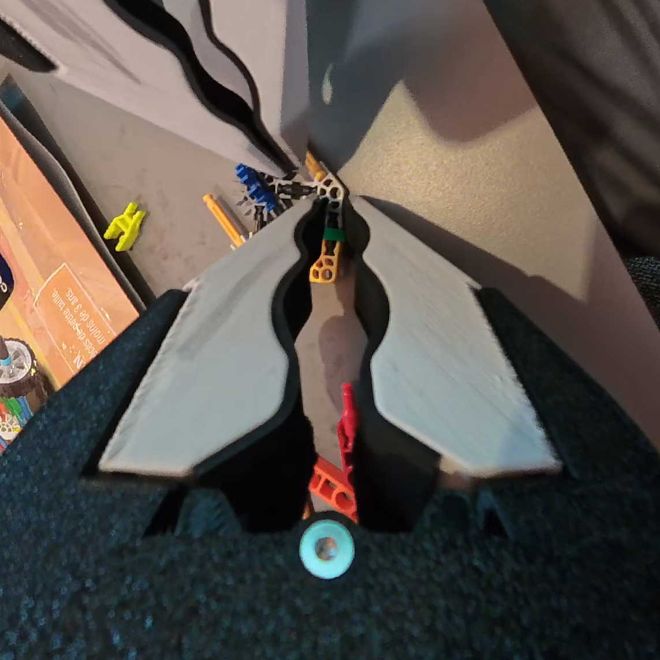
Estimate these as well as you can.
the point at (51, 402) depth:
3.0 inches
spatial distance the point at (51, 402) to the point at (634, 478):
3.4 inches
camera-to-point at (122, 643) distance:
2.0 inches
depth separation the point at (408, 186) to the point at (582, 83):
2.1 inches
the point at (152, 223) distance to camera:
7.1 inches
the point at (634, 478) depth value:
2.6 inches
